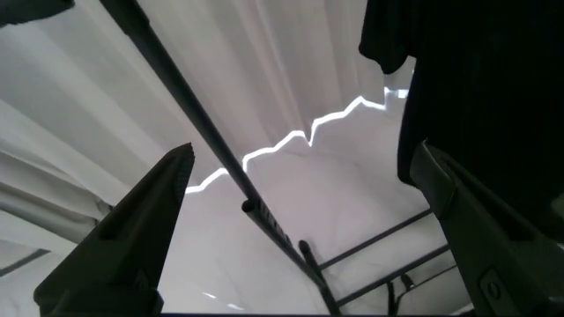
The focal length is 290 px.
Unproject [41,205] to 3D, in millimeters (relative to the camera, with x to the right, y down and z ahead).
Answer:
(-1009, 192, 1208)

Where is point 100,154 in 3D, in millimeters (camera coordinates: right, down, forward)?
(-703, -24, 1124)

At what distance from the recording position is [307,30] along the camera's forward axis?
1.101 meters

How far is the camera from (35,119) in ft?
3.026

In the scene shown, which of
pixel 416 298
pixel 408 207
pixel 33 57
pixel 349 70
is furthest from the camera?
pixel 349 70

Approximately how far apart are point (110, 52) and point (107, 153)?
429 mm

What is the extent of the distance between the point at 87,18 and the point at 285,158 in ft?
3.105

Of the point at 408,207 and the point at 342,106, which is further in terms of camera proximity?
the point at 342,106

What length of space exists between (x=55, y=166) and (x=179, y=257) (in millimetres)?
616

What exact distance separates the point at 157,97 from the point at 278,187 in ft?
2.138

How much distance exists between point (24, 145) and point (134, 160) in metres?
0.360

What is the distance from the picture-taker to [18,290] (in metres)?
1.433

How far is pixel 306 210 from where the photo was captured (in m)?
1.260

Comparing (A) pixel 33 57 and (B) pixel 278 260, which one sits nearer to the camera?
(A) pixel 33 57

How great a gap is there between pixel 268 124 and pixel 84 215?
988 mm

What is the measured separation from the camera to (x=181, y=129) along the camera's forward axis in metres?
1.197

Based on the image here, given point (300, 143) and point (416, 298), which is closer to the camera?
point (416, 298)

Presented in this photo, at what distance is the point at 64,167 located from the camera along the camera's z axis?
1.092 metres

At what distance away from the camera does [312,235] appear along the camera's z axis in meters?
1.191

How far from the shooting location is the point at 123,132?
3.624 feet

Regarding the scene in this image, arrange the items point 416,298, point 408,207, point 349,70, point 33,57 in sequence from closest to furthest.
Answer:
point 33,57 → point 416,298 → point 408,207 → point 349,70

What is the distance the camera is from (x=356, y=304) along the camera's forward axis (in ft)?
3.301

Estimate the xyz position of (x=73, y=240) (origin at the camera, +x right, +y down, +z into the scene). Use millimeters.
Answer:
(-981, 384, 1357)
